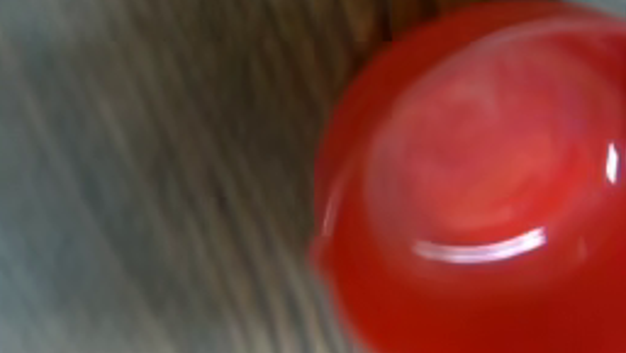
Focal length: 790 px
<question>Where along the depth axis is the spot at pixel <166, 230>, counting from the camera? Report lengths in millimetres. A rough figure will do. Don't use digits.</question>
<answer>One hundred fifty-one millimetres.</answer>
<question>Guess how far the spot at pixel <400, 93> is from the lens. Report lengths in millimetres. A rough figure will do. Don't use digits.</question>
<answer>One hundred twenty-two millimetres.</answer>
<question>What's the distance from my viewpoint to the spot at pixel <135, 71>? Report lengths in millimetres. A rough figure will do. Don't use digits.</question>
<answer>One hundred forty-one millimetres.</answer>
